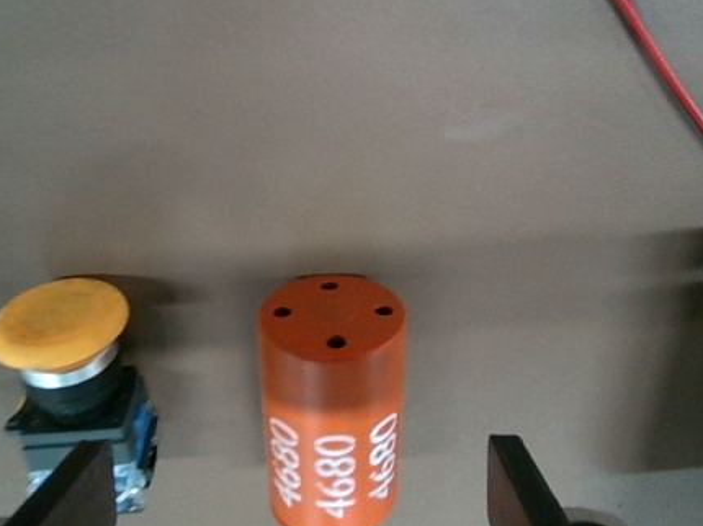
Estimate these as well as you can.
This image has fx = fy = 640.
<question>Taking horizontal pixel position as a number rising toward the right, does the yellow-capped button seen at (64, 352) score lower than the orange cylinder seen at (332, 414)?</question>
<answer>yes</answer>
<question>Do you disagree or agree: the gripper isn't to the right of the yellow-capped button seen at (64, 352) in the wrist camera image.</question>
<answer>disagree</answer>
